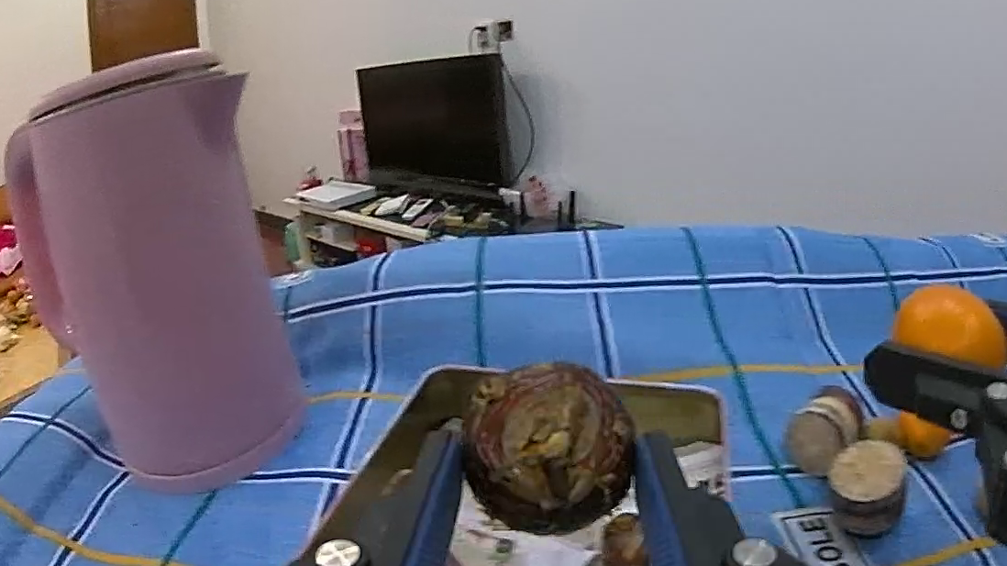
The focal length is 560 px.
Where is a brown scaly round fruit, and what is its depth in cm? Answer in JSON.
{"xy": [550, 446], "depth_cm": 11.0}
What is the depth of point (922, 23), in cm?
95.0
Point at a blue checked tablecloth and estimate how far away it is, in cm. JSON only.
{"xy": [746, 284], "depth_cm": 37.9}
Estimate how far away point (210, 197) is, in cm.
23.9
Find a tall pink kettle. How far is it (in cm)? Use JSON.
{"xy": [150, 277], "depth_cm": 22.1}
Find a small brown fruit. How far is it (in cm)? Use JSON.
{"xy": [627, 560], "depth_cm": 19.3}
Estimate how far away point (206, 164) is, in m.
0.232
